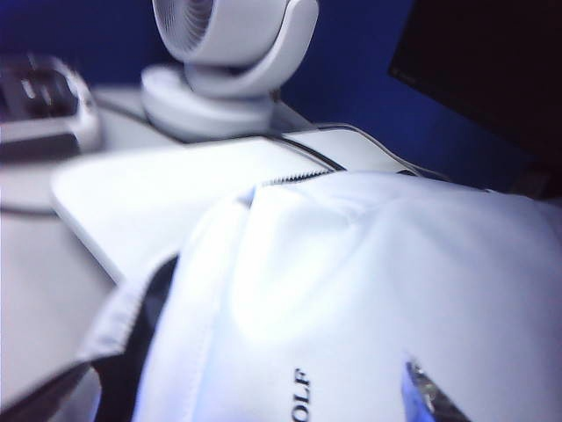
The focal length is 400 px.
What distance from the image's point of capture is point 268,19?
487mm

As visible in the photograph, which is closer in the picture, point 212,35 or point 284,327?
point 284,327

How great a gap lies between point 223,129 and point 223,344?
43.4cm

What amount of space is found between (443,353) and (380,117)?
0.471 meters

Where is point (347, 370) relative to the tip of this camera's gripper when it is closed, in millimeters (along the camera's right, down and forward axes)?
(36, 35, 84)

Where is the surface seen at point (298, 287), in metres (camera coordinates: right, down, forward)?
(0.006, 0.040, 0.206)

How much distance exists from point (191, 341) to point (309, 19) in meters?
0.441

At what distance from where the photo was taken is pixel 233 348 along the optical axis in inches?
6.67

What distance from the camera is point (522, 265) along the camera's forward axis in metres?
0.261

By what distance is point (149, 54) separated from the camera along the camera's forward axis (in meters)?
0.678

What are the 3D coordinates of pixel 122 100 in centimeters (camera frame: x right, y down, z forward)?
(-25.0, -16.6, 61.2)

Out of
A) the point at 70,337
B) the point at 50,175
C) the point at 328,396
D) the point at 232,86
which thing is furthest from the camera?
the point at 232,86

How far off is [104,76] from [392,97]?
459 mm

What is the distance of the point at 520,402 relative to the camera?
196 millimetres

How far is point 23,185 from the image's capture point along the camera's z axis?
1.343ft

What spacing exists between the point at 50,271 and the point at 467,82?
1.361 ft

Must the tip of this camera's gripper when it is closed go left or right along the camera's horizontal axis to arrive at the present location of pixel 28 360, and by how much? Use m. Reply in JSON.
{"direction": "left", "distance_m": 0.166}

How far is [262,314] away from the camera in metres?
0.186

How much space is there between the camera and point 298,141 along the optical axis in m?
0.542

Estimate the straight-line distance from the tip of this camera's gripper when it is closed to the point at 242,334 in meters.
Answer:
0.082

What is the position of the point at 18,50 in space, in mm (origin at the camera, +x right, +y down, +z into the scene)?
(-383, -227, 570)

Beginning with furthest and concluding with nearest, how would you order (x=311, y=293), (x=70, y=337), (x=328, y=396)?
1. (x=70, y=337)
2. (x=311, y=293)
3. (x=328, y=396)

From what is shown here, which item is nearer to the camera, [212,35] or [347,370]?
[347,370]

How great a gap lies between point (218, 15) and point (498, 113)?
1.043 ft

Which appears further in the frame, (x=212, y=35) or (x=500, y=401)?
(x=212, y=35)

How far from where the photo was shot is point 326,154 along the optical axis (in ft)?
1.777

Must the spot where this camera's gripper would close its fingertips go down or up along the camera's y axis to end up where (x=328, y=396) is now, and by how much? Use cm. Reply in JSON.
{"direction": "down", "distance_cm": 4.2}
